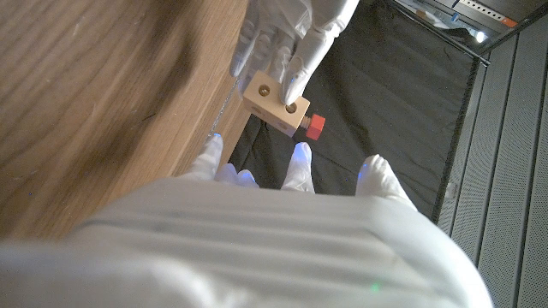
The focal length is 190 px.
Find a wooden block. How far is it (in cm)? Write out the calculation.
Pixel: (263, 103)
Endpoints: (247, 86), (300, 119)
Size in pixels = sqrt((300 - 247)**2 + (119 - 86)**2) = 62 px
Physical size ~ 6.1 cm
Depth = focal length * physical size / size in pixels = 190 * 6.1 / 62 = 18.7 cm
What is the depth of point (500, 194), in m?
1.142
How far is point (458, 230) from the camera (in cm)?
119.8
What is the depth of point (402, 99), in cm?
81.4
